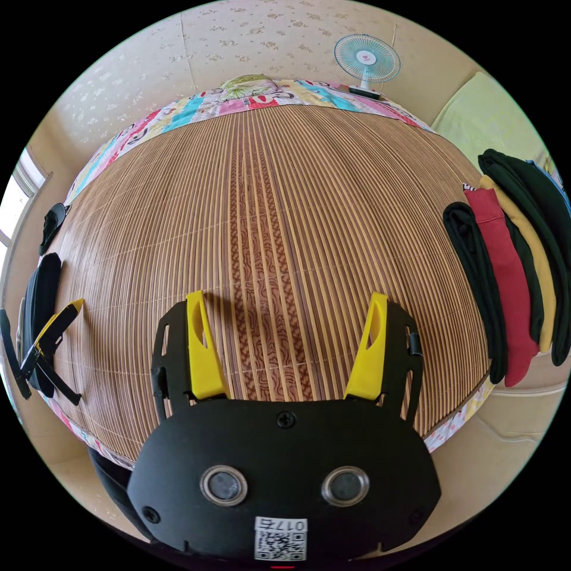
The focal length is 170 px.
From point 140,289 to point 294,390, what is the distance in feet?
0.770

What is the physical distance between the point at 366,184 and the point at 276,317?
256mm

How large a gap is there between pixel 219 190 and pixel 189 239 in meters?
0.096

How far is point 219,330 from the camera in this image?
0.556ft

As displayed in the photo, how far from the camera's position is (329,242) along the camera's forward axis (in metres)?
0.198

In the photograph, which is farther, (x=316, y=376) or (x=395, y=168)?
(x=395, y=168)

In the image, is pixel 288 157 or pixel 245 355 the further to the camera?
pixel 288 157

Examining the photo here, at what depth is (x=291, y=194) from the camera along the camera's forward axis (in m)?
0.220

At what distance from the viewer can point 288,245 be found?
0.197 metres

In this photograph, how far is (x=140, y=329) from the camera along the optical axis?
0.165 m

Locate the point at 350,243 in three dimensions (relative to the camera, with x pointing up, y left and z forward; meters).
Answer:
(0.062, -0.082, 0.197)

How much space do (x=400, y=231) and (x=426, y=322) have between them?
0.131 metres

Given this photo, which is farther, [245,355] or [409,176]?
[409,176]

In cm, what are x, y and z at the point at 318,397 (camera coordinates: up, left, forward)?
(-10.6, -3.4, 15.1)

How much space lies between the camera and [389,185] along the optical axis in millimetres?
227

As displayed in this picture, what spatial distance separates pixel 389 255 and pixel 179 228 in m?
0.292

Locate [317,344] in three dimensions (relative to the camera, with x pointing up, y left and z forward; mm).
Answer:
(-53, -33, 166)

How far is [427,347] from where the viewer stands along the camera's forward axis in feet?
0.518

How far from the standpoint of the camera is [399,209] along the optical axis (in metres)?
0.212

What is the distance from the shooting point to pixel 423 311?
170mm

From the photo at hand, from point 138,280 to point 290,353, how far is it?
0.227m
